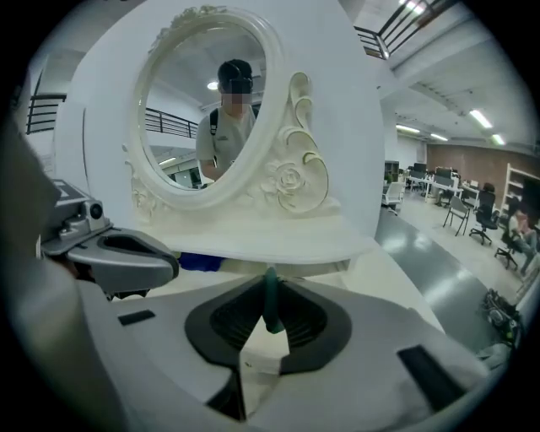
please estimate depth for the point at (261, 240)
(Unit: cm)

About 24.3 cm.

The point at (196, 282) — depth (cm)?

It's roughly 25.3 cm from the lens.

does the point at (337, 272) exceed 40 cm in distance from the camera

no

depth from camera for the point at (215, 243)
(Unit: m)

Roughly 0.240 m.

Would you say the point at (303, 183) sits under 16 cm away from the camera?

no

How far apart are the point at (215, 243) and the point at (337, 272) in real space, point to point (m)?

I get 0.255 m.

